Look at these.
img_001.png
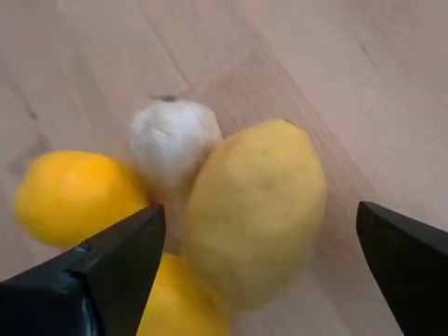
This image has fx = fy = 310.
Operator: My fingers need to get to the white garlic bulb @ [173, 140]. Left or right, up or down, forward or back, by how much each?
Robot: Head 1.3 in to the left, 0.9 in up and 1.1 in forward.
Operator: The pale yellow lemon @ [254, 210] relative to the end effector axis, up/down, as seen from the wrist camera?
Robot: Jog 0.2 in up.
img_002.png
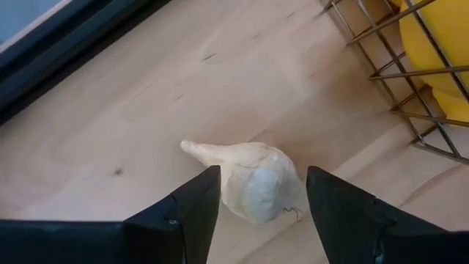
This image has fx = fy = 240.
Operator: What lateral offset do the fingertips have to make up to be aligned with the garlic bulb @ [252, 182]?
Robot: It comes to 0.1 in to the left.
